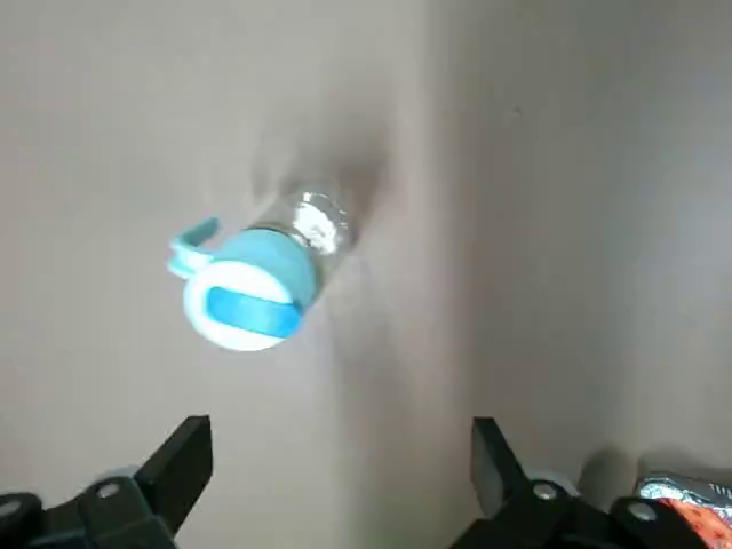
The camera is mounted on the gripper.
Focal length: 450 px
1. Estimate how far from the lens the point at x=152, y=214 is.
17.2 in.
2. Estimate how far from the lens the point at x=390, y=527 is.
21.4 in.
3. Estimate how far from the lens the point at x=136, y=199 is.
17.0 in.
4. Estimate how far from the lens the point at x=708, y=221 is.
15.8 in.
5. Estimate how far from the lens the point at x=172, y=201 is.
17.0 in.
6. Estimate how far from the lens the point at x=189, y=384 is.
19.6 in.
7. How far is the point at x=625, y=343 from where the picture was taken?
17.5 in.
8. Tell me how far it is between the point at x=172, y=201 and the point at x=390, y=527.
17.9 in.
